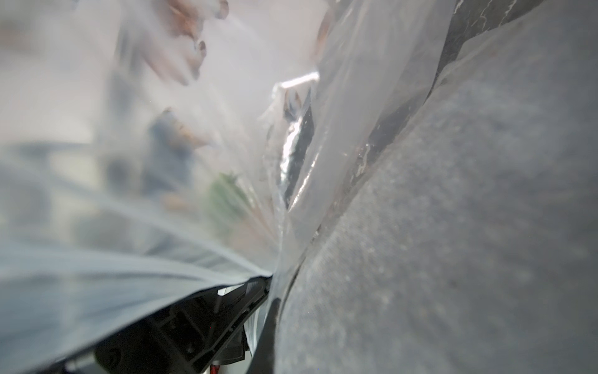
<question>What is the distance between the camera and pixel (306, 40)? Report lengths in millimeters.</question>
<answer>Looks like 662mm.</answer>
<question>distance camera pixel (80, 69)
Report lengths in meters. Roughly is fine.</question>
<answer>I'd estimate 0.47m.</answer>
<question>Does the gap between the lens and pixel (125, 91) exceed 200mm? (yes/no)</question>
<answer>Yes.</answer>
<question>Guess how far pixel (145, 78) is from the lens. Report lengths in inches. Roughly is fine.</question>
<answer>21in, roughly.</answer>
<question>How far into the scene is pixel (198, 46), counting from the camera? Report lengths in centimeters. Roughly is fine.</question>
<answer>Maybe 56cm.</answer>
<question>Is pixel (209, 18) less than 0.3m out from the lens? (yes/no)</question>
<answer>No.</answer>
